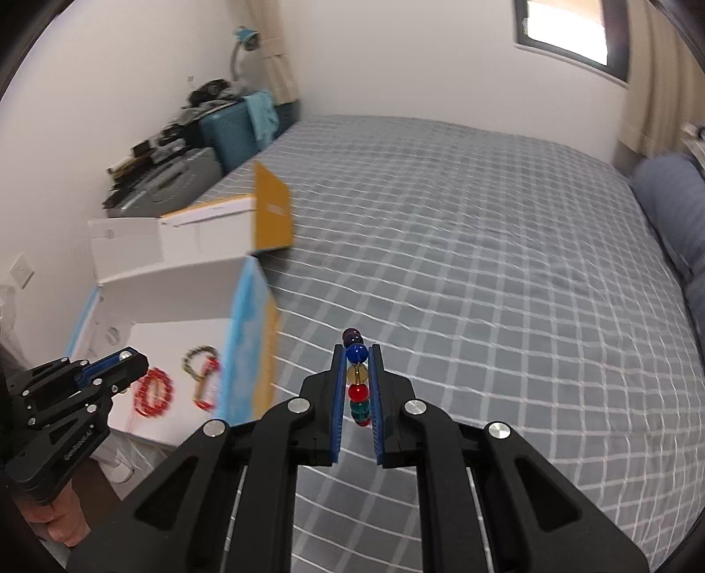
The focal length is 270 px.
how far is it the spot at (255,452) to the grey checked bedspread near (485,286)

42.5 centimeters

